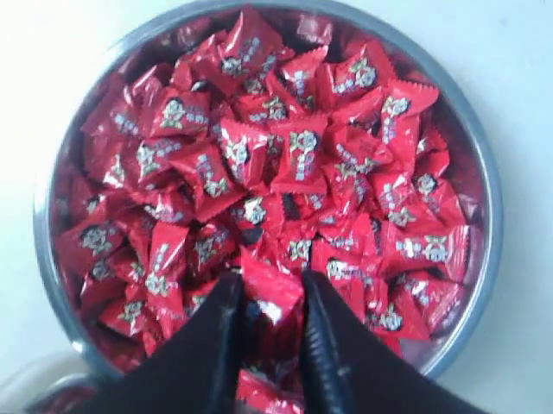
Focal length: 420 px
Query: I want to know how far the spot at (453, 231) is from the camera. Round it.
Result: approx. 22 cm
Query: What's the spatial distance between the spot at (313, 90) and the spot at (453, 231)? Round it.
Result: approx. 11 cm
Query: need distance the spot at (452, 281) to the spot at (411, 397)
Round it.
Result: approx. 18 cm
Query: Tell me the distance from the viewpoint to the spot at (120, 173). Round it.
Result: approx. 23 cm
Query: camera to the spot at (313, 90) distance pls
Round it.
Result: approx. 24 cm
